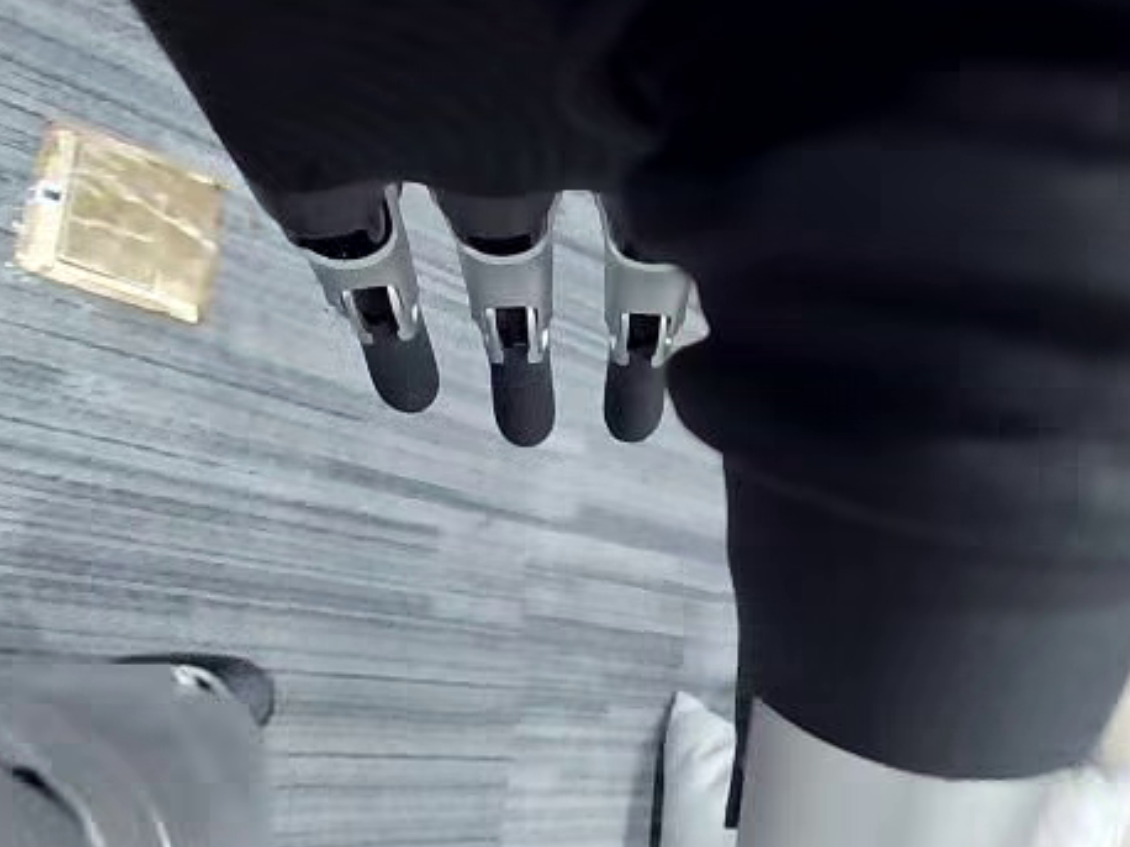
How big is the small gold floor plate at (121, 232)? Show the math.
Real span ≈ 10.7 cm
Endpoints: (101, 294), (148, 151)
Span in the image = √((148 - 101)² + (294 - 151)²) = 151 px
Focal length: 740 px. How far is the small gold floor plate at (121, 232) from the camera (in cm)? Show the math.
Distance = focal length × real span / span in the image = 740 × 10.7 / 151 = 52.4 cm
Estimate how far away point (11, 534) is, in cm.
46.3
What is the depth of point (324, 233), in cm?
12.4
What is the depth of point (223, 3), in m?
0.073
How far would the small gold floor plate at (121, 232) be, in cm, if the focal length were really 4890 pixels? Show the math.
Distance = focal length × real span / span in the image = 4890 × 10.7 / 151 = 346.5 cm
